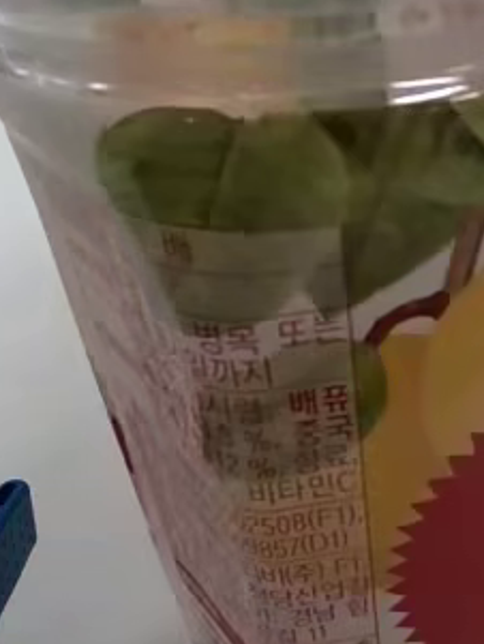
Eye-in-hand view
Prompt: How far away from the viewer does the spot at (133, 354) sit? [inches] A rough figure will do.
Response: 3in

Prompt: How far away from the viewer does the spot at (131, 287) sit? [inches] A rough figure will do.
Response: 3in

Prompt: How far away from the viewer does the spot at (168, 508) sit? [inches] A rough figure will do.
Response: 4in

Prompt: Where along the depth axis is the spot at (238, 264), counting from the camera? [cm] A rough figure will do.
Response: 6cm

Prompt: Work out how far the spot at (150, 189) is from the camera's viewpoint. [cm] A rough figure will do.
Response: 6cm

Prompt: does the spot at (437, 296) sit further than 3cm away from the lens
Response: Yes

